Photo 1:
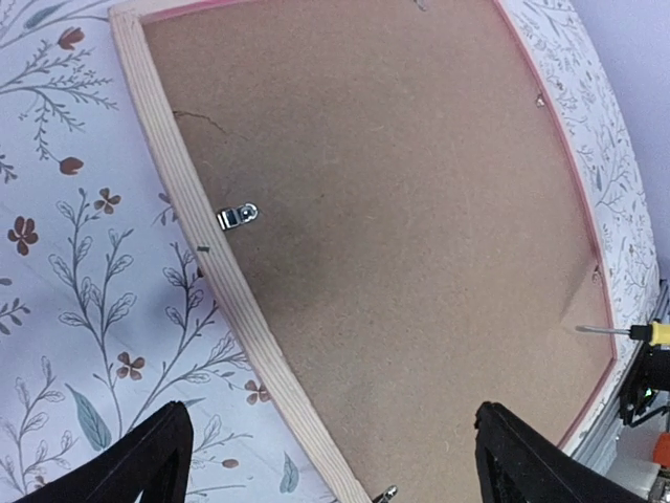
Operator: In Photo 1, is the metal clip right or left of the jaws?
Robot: Left.
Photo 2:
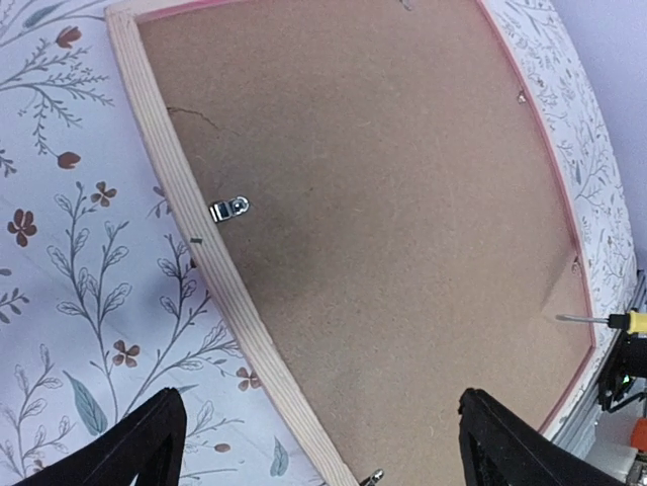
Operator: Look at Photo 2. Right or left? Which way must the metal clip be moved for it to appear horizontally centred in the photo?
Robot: Right.
